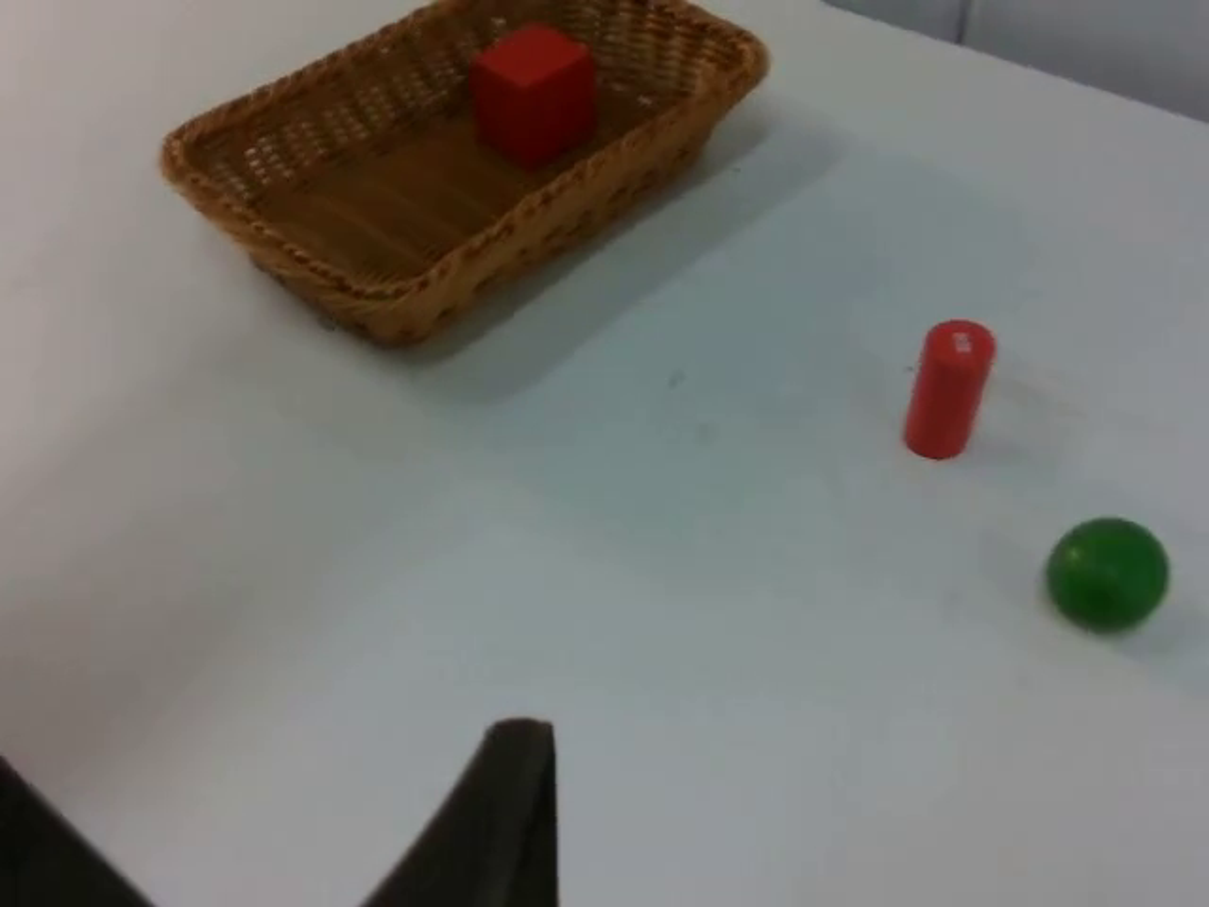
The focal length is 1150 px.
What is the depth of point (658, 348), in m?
0.575
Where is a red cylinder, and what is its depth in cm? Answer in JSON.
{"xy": [947, 390], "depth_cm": 48.5}
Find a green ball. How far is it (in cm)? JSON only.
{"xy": [1107, 573], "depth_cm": 43.4}
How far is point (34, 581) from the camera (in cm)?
49.6
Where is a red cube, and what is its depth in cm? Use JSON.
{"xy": [531, 89], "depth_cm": 61.6}
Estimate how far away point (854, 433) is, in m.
0.531
